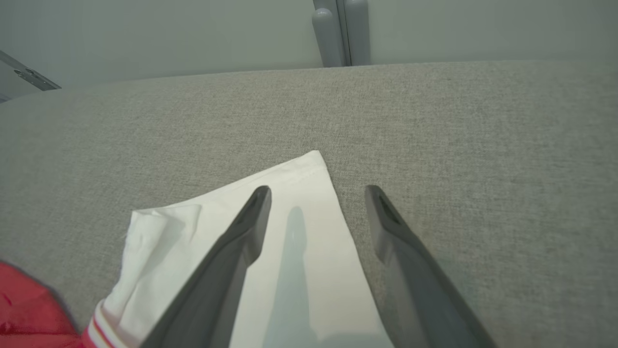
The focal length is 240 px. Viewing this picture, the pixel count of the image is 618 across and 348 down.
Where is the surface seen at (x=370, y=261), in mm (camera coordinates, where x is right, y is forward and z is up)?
(30, 115, -43)

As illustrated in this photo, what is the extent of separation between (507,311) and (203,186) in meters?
0.171

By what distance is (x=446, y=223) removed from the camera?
116 mm

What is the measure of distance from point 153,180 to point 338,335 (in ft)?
0.513

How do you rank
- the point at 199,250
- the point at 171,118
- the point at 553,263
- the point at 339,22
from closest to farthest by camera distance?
the point at 553,263, the point at 199,250, the point at 171,118, the point at 339,22

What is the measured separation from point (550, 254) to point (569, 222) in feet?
0.063

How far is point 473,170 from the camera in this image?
0.125 m

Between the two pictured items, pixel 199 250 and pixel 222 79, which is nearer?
pixel 199 250

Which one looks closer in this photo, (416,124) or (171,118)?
(416,124)

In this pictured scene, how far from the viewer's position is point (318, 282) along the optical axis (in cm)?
11.6

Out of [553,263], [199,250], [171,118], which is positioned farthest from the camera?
[171,118]

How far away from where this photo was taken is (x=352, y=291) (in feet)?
0.364

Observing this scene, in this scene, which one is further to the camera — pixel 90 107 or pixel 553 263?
pixel 90 107

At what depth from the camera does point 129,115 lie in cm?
22.1

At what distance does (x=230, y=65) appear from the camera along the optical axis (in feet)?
1.785

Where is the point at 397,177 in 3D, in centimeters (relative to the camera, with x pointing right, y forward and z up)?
(4.9, 13.3, -0.3)

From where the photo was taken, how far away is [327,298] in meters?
0.112

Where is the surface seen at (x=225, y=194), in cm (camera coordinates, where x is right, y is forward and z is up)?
(-5.2, 14.9, -1.4)

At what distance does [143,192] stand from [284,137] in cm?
10.8

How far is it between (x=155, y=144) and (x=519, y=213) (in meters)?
0.240

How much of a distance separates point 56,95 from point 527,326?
480 millimetres

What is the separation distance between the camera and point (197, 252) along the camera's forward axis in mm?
135

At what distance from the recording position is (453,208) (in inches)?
4.68
